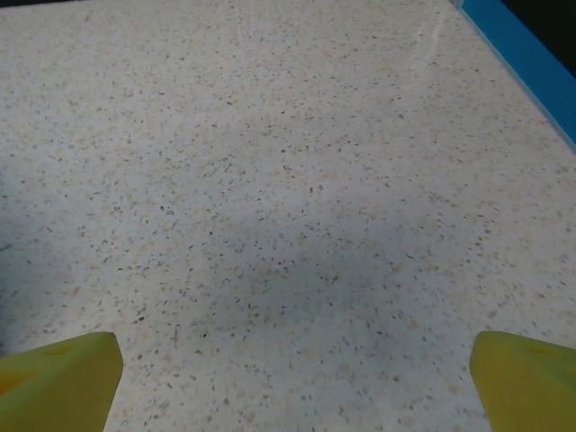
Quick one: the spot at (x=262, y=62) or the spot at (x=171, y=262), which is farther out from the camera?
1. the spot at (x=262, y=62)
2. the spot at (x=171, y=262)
1. the spot at (x=262, y=62)
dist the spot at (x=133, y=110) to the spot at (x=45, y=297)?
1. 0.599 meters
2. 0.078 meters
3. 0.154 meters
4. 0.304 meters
3. 0.154 meters
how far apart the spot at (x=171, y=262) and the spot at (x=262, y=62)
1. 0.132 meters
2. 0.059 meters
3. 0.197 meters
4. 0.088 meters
3. 0.197 meters
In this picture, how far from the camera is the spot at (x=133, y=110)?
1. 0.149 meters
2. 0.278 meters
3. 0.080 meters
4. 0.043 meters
2. 0.278 meters
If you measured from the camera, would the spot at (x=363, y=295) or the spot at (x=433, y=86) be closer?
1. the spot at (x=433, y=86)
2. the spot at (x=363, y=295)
2. the spot at (x=363, y=295)
